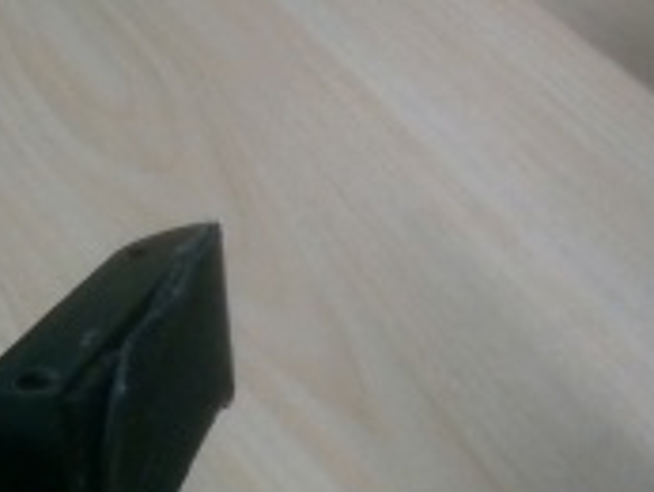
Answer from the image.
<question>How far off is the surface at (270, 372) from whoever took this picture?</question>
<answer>~174 millimetres</answer>
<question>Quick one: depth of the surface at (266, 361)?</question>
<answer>~175 millimetres</answer>
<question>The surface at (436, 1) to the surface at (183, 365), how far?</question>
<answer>~146 millimetres</answer>
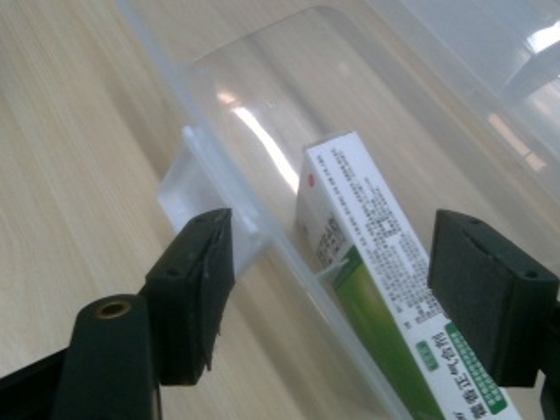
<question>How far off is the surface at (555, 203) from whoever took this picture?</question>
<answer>~278 millimetres</answer>
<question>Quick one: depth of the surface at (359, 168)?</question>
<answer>~174 millimetres</answer>
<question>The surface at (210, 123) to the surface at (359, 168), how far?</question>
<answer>~158 millimetres</answer>
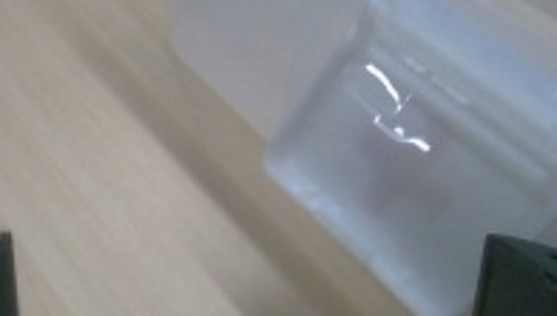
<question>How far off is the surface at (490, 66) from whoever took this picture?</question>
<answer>~148 millimetres</answer>
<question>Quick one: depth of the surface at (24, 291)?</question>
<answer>~204 millimetres</answer>
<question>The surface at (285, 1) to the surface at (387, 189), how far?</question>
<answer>~69 millimetres</answer>
